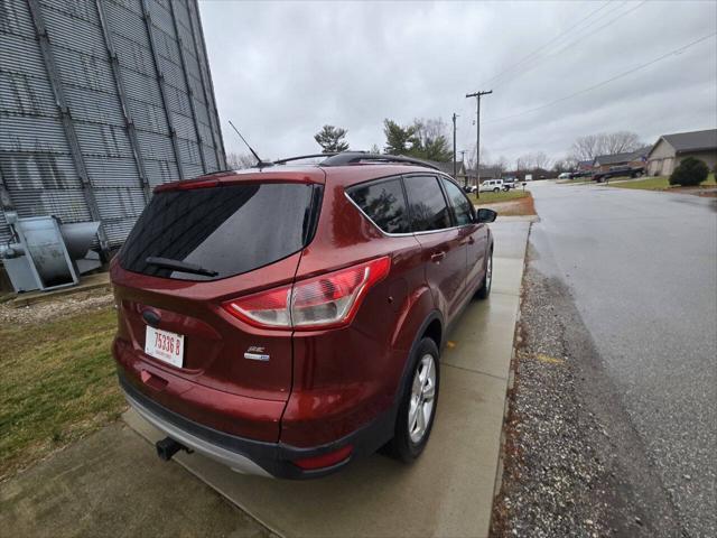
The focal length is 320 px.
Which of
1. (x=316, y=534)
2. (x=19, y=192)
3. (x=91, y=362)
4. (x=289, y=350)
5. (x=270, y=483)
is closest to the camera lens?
(x=289, y=350)

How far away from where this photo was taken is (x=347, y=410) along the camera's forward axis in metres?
1.44

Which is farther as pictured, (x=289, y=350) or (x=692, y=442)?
(x=692, y=442)

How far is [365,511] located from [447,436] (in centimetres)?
77

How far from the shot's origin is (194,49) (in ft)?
40.8

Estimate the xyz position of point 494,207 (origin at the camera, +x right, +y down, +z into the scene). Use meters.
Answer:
(8.75, -3.92, 20.77)

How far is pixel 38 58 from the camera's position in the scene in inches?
271

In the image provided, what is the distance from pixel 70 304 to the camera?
570 cm

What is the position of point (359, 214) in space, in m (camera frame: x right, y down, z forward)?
(0.00, -0.28, 1.68)

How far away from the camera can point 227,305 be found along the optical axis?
1.36m

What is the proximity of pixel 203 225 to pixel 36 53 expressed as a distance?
29.9 feet

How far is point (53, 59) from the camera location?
7062mm

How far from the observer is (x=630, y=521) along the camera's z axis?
5.43ft

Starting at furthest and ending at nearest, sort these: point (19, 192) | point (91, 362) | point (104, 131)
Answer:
point (104, 131) > point (19, 192) > point (91, 362)

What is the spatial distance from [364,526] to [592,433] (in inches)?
66.7

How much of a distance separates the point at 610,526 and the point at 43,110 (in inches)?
426

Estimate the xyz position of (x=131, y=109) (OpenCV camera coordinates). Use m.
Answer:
(-6.09, -4.29, 8.67)

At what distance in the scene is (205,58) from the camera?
14.1 metres

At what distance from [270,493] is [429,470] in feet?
3.14

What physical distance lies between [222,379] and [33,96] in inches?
364

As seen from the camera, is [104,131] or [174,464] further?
[104,131]

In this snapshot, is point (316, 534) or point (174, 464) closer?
point (316, 534)

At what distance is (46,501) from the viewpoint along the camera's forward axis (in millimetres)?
1904
